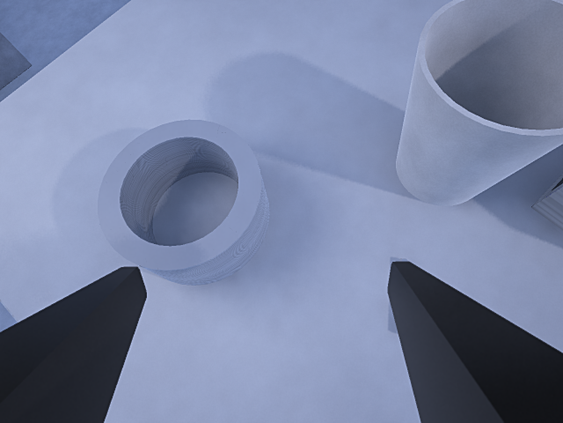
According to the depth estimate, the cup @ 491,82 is 0.216 metres from the camera.
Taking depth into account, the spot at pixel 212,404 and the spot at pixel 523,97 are 0.268 metres apart.
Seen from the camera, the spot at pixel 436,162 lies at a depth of 0.192 metres.
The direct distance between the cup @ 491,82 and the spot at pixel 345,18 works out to 0.167 metres.
